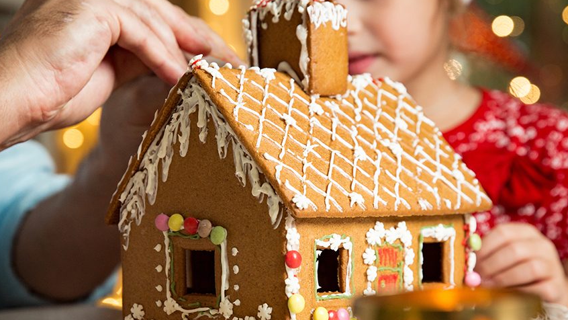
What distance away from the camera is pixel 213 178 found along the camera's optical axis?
2.56ft

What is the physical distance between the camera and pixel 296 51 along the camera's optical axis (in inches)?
34.1

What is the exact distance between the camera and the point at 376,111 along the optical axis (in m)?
0.91

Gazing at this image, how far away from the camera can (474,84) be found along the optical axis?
402cm

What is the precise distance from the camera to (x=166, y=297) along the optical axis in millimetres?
810

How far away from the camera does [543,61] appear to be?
12.8ft

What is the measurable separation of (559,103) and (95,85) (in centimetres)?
336

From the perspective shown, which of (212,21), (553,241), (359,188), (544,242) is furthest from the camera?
(212,21)

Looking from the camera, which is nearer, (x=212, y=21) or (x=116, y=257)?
(x=116, y=257)

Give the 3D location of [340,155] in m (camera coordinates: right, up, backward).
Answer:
(0.06, 0.00, -0.80)

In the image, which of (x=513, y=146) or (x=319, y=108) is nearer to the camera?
(x=319, y=108)

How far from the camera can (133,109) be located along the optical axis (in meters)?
1.07

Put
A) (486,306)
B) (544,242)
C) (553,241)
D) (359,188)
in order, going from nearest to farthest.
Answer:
1. (486,306)
2. (359,188)
3. (544,242)
4. (553,241)

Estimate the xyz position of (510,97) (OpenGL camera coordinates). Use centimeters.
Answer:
(51, 14, -170)

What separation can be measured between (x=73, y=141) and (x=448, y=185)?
219cm

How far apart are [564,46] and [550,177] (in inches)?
104

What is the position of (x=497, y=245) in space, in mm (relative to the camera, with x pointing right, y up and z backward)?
(323, -130, -1144)

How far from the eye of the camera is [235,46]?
287cm

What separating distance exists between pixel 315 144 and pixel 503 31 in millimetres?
3533

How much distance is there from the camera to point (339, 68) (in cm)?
88

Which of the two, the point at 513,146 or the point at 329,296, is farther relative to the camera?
the point at 513,146

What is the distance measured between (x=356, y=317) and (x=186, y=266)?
0.43 meters

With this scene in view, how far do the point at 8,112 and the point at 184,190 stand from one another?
0.20 metres
